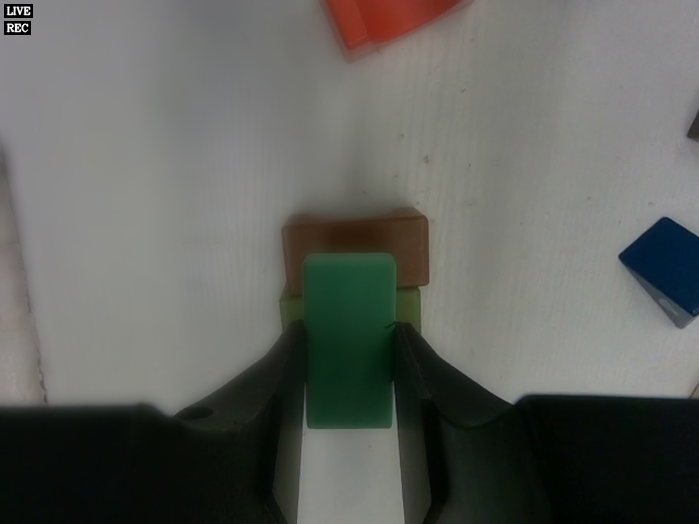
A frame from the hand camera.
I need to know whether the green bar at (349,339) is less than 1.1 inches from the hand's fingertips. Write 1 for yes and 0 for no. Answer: 1
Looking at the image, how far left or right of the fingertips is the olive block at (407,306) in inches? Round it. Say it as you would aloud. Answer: One inch right
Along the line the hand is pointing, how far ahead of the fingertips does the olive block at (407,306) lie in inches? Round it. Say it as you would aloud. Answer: One inch
